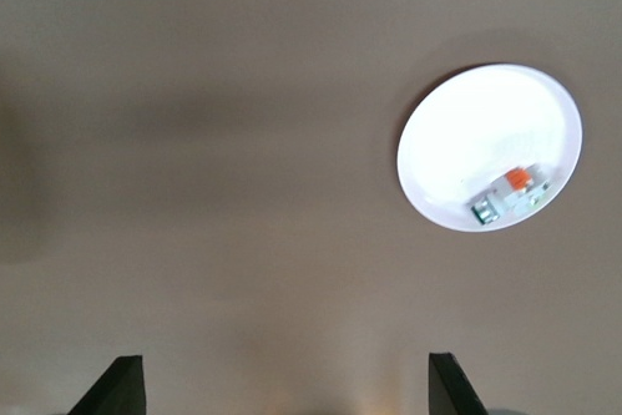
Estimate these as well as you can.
how much further forward from the jaw tips to the pink plate at pixel (478, 130) 0.337 metres
Should you shift left or right to be lined up with the pink plate at pixel (478, 130)? right
From the gripper's perspective, how far above or below its aim is the pink plate at pixel (478, 130)? up 0.080 metres
